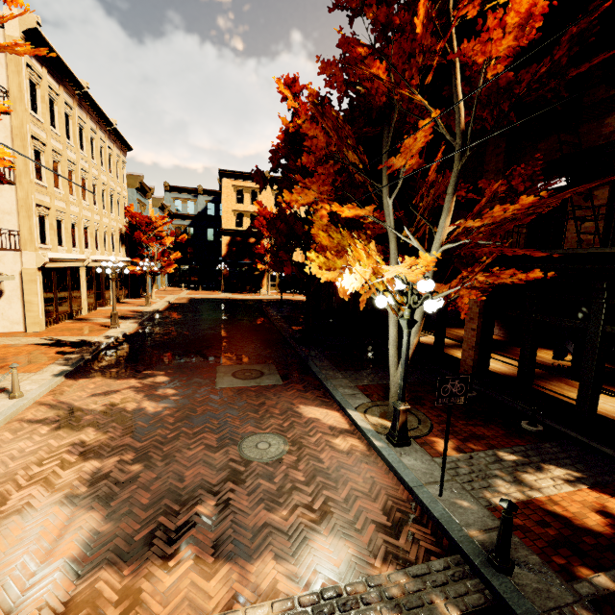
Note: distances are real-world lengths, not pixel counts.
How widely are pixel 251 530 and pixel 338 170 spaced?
40.7 feet

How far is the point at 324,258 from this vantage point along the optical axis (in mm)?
7266

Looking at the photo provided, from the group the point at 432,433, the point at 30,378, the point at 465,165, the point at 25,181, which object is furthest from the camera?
the point at 25,181

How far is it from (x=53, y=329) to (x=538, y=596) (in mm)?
19471

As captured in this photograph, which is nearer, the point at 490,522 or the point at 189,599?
the point at 189,599

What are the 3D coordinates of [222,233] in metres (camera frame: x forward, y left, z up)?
(41.12, 11.37, 9.83)

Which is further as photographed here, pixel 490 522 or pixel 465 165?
pixel 465 165

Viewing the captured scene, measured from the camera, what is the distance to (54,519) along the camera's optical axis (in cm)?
438

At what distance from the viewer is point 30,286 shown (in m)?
14.2

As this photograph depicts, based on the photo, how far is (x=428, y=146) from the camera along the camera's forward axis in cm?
1245

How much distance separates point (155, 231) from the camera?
1096 inches

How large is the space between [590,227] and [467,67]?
4.89 metres

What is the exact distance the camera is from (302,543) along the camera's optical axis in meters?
4.16

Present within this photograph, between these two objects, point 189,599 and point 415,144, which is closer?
point 189,599

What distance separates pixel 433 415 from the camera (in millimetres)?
7781

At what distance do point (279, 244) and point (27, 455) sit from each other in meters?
11.7

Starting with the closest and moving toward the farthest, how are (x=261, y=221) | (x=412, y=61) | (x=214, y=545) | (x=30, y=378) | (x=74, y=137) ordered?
(x=214, y=545)
(x=412, y=61)
(x=30, y=378)
(x=74, y=137)
(x=261, y=221)

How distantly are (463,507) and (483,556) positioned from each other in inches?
32.9

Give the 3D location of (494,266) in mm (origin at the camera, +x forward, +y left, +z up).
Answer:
(8836, -5371, 1174)

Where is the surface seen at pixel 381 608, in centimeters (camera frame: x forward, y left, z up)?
(339, -82, -332)

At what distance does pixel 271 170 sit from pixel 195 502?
42.6ft

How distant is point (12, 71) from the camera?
13.1 metres

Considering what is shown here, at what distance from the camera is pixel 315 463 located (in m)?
5.86
